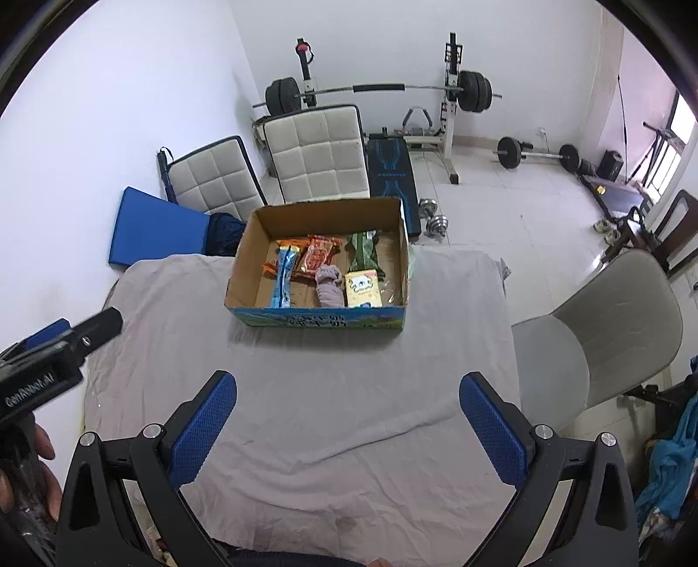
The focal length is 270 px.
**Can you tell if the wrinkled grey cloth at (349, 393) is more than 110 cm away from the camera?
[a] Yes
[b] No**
b

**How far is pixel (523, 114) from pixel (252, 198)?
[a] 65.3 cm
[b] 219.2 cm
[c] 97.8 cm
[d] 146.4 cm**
b

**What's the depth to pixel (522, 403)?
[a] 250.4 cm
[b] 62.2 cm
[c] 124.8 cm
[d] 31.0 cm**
b

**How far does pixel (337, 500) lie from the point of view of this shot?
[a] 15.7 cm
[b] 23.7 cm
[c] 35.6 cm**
c

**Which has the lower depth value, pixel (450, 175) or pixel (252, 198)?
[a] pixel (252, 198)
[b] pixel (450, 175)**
a

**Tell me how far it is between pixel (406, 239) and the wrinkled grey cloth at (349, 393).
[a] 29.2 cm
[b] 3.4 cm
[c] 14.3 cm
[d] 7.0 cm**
a

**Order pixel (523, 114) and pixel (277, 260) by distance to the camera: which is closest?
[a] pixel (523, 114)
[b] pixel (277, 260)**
b

